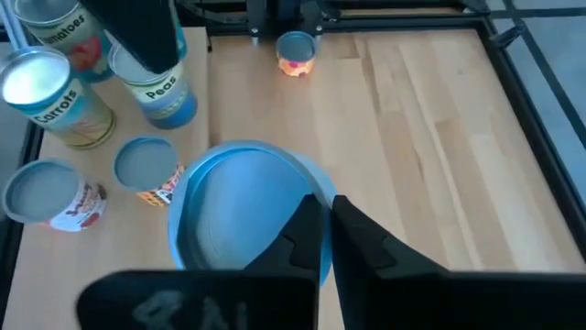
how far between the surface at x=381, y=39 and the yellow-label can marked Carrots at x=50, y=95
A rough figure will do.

Around 487 millimeters.

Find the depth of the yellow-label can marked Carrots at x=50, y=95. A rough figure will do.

Around 274 millimeters.

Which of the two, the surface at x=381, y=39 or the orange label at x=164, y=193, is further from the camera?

The surface at x=381, y=39.

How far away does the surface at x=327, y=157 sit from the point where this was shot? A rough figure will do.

Around 432 millimeters.

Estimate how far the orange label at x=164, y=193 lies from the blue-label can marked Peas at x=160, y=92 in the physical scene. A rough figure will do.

Around 107 millimeters.

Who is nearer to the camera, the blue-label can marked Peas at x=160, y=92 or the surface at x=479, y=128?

The blue-label can marked Peas at x=160, y=92.

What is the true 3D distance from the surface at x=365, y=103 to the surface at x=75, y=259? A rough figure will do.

Around 432 millimeters.

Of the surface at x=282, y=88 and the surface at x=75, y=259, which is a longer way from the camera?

The surface at x=282, y=88.

